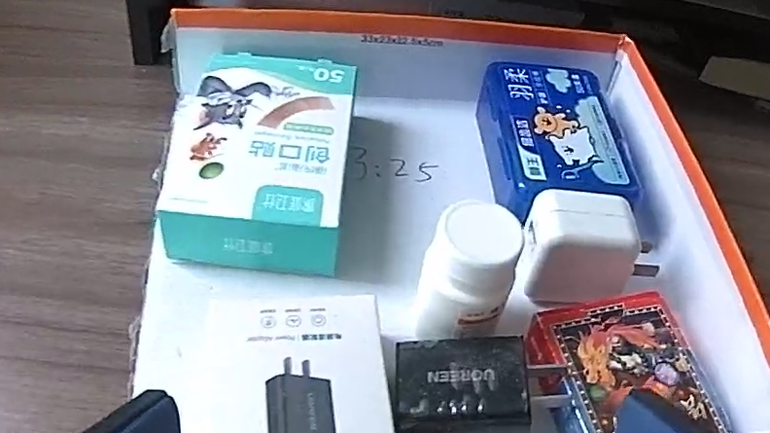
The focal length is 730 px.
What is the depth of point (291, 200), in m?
0.271
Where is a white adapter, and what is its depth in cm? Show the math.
Location: (578, 241)
Endpoints: (578, 300), (587, 193)
Apparent size = √((587 − 578)² + (300 − 193)²) = 107 px
True size ≈ 4.2 cm
Depth = focal length × true size / apparent size = 730 × 4.2 / 107 = 28.7 cm
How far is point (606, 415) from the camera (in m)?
0.241
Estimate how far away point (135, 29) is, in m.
0.351
